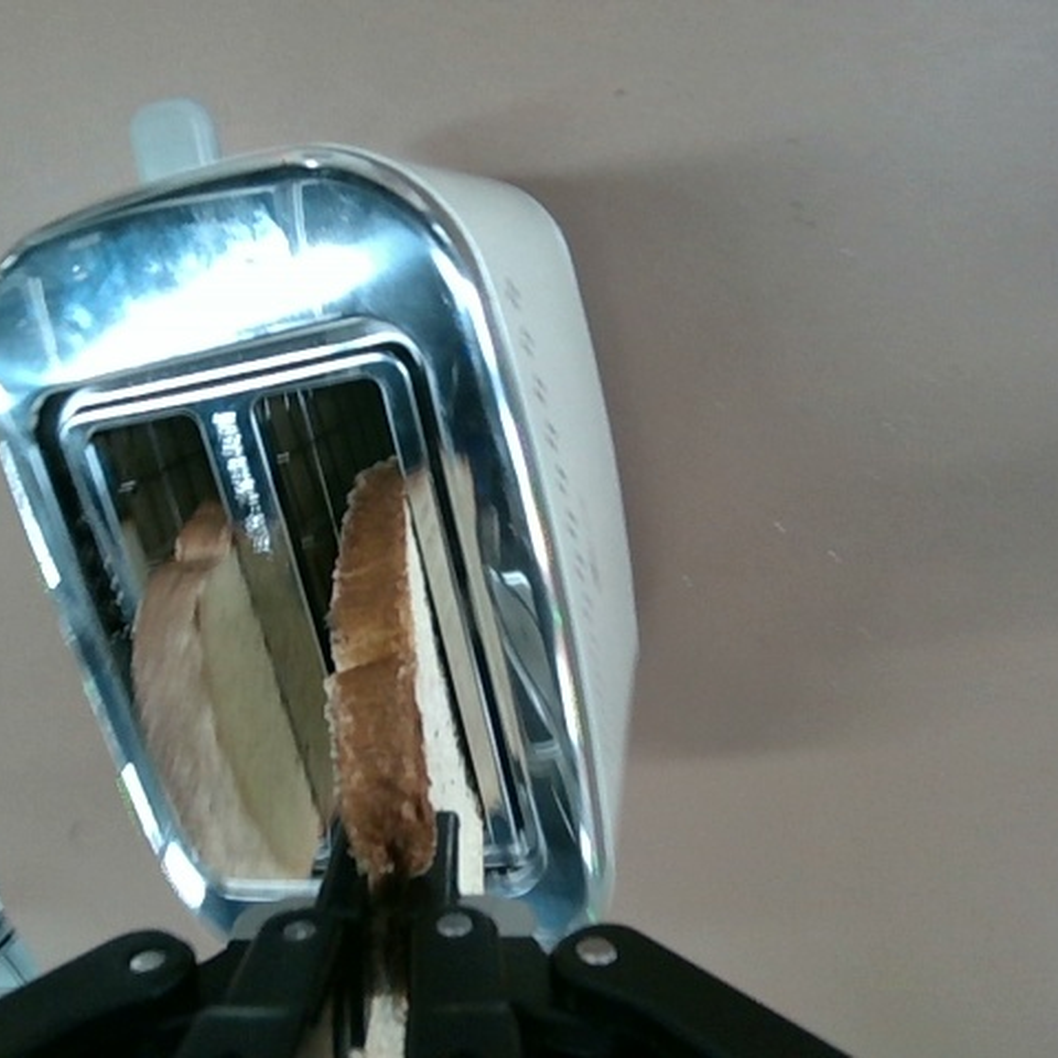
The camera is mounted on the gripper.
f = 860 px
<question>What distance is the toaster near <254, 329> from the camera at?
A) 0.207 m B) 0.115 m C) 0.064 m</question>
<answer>A</answer>
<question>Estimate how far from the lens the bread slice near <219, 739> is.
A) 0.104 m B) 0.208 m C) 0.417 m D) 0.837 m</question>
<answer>B</answer>
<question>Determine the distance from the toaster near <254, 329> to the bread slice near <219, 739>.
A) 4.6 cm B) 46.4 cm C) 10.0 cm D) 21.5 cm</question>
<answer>C</answer>
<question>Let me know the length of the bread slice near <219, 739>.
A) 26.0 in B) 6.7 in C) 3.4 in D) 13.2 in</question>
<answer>C</answer>
